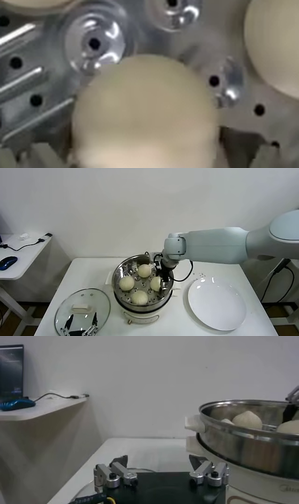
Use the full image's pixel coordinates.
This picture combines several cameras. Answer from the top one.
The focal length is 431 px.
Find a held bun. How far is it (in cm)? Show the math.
Location: (144, 114)
Endpoints: (72, 116), (218, 116)
Span in the image = 218 - 72 = 146 px
Physical span ≈ 7.9 cm
Depth = focal length * physical span / span in the image = 431 * 7.9 / 146 = 23.3 cm
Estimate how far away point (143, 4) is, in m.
0.241
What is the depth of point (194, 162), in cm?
22.3
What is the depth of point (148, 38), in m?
0.240
